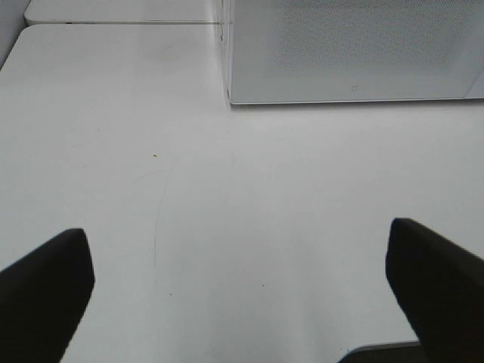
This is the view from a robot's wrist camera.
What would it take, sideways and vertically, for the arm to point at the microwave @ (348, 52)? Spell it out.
one hundred forty-five millimetres right, thirty-six millimetres up

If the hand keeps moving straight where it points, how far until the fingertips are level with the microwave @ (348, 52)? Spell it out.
four hundred one millimetres

